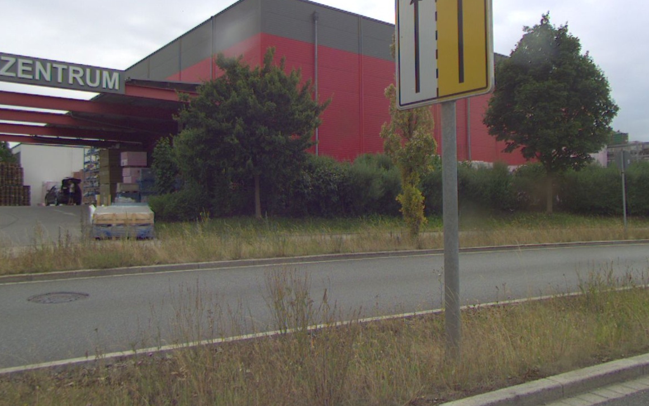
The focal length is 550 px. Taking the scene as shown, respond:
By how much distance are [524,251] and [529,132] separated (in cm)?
1685

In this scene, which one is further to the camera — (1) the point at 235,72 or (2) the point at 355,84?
(2) the point at 355,84

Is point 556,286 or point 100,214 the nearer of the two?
point 556,286

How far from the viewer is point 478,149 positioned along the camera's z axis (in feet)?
133

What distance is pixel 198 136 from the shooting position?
1947 cm

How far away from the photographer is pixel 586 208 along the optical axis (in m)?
28.7

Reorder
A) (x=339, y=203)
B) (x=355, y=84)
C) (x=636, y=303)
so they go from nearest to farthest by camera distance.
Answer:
(x=636, y=303) → (x=339, y=203) → (x=355, y=84)

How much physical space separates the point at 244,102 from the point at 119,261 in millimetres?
10313

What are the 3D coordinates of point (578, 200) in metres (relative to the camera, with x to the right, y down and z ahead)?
(12.64, -0.14, 28.60)

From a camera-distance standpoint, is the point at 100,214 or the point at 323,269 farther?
the point at 100,214

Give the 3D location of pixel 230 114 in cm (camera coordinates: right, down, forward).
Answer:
(-335, -301, 1918)

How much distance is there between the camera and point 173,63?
36.7 m

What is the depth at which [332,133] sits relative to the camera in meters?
31.8

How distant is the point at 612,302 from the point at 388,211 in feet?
52.0

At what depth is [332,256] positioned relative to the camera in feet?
37.0

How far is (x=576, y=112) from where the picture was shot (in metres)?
25.7

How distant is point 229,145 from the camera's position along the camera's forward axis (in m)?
19.4

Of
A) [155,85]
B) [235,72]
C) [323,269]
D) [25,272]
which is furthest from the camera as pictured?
[155,85]

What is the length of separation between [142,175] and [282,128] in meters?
16.4

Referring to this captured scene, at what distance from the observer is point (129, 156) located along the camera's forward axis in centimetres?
3303

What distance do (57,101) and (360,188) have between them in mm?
16217

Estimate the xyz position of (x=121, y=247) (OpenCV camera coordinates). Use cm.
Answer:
(-364, 76, 963)

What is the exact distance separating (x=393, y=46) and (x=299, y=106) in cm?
1391
